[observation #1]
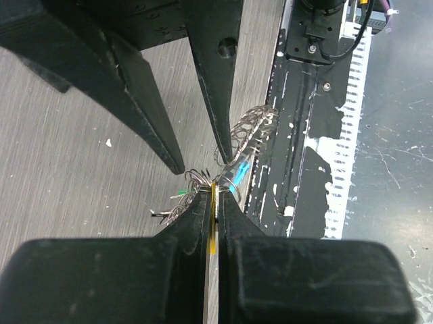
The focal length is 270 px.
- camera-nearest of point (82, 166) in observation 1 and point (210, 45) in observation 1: point (210, 45) in observation 1
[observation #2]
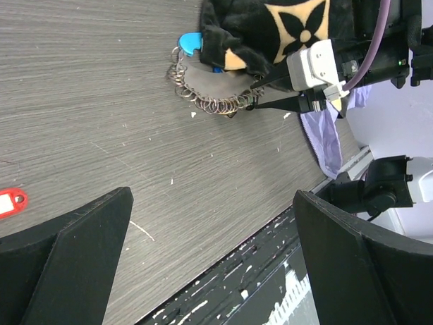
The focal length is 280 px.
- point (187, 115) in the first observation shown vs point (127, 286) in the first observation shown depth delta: 324 mm
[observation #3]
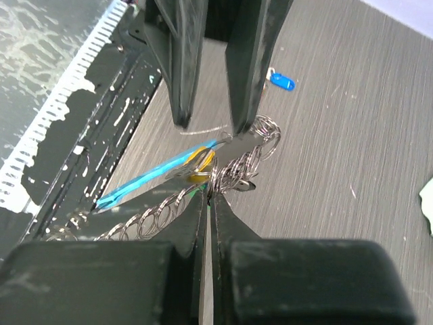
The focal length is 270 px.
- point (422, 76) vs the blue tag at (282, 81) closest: the blue tag at (282, 81)
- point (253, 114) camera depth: 123 mm
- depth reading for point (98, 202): 363 mm
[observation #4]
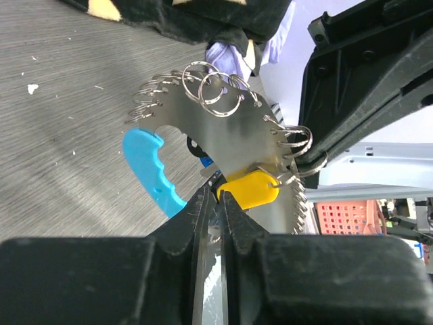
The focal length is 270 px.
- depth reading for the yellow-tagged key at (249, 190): 169 mm
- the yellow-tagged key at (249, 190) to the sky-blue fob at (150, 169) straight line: 64 mm
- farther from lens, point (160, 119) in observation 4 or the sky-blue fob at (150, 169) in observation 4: the sky-blue fob at (150, 169) in observation 4
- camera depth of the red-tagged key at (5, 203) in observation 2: 223 mm
